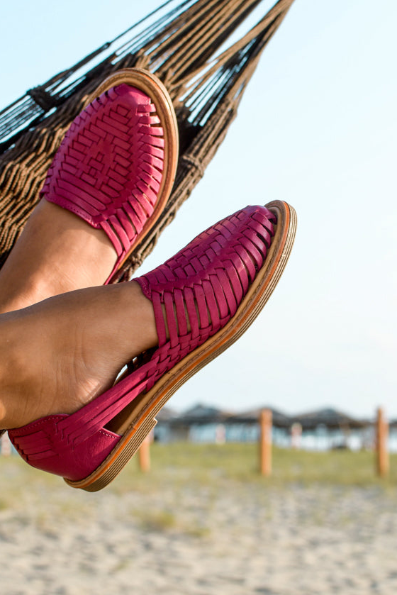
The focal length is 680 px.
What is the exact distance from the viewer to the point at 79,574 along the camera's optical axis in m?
3.98

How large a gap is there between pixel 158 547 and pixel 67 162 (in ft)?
13.7

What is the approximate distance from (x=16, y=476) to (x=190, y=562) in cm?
337

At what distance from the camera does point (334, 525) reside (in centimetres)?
565

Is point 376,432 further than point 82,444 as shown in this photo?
Yes

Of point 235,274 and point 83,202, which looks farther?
point 83,202

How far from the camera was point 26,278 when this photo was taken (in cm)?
101

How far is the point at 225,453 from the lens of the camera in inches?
398

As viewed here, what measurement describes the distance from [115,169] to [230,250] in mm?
305

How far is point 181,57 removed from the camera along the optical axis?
1260 millimetres

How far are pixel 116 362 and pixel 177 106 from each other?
0.61 m

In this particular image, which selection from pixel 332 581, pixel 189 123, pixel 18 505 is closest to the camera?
pixel 189 123

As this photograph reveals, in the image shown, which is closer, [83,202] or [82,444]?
[82,444]

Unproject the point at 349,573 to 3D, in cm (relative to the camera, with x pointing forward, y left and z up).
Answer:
(436, -97, -178)

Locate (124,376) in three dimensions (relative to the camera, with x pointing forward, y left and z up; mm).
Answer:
(906, 99, -106)

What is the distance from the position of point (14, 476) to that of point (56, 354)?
6.96 metres

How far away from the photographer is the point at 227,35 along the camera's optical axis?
133 cm

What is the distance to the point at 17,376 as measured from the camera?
824 mm

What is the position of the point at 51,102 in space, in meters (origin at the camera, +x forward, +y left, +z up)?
(1.26, 0.27, 0.36)

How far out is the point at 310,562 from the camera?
180 inches

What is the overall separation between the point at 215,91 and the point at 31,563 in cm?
359

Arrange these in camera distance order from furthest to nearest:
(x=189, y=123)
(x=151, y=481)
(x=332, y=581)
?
(x=151, y=481) → (x=332, y=581) → (x=189, y=123)

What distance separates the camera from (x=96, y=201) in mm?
1102
